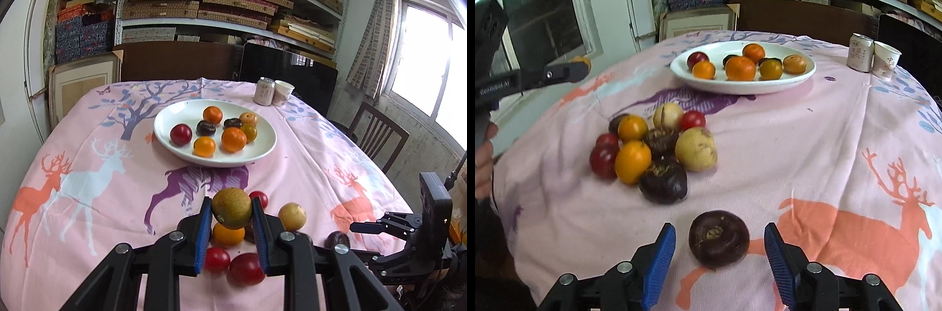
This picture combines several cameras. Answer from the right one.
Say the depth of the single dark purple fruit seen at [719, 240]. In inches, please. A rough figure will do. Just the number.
5
